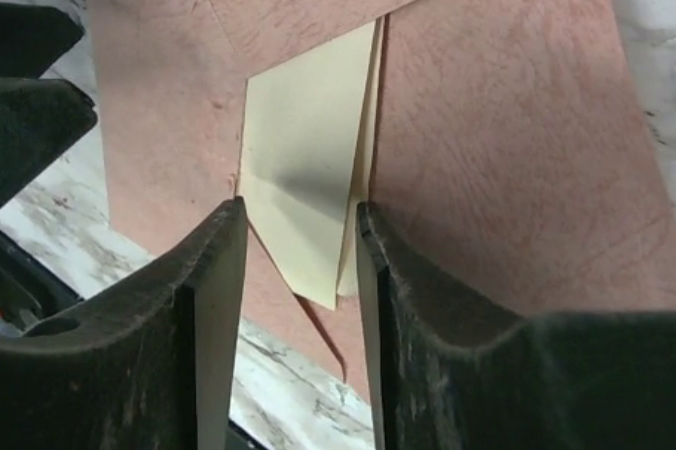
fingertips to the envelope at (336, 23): 5.1 centimetres
